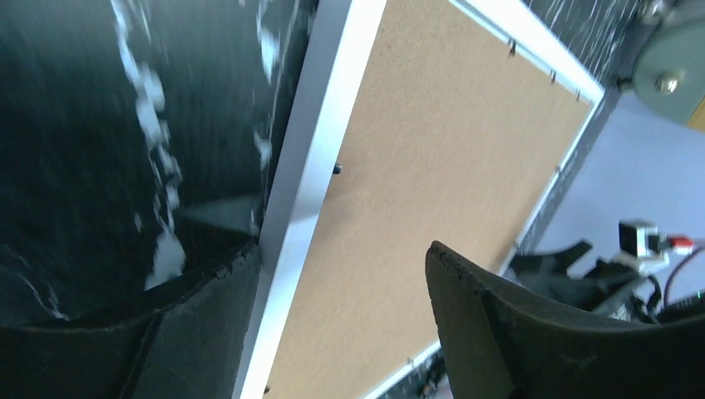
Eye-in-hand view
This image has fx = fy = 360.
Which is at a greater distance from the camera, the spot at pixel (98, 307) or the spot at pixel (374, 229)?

spot at pixel (374, 229)

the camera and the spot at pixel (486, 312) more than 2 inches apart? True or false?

true

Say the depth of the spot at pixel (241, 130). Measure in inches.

4.7

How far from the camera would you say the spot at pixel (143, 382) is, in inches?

2.6

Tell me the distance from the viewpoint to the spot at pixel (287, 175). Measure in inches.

5.3

